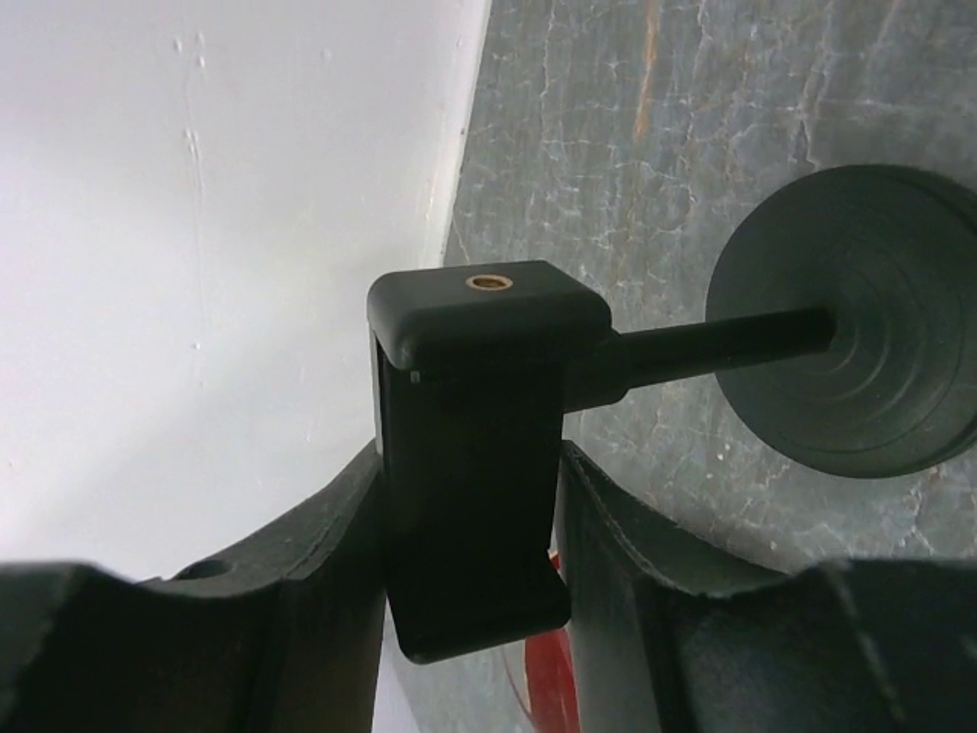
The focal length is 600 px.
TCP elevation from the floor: 16.1 centimeters
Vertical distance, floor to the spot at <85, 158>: 24.6 centimeters
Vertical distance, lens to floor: 22.8 centimeters
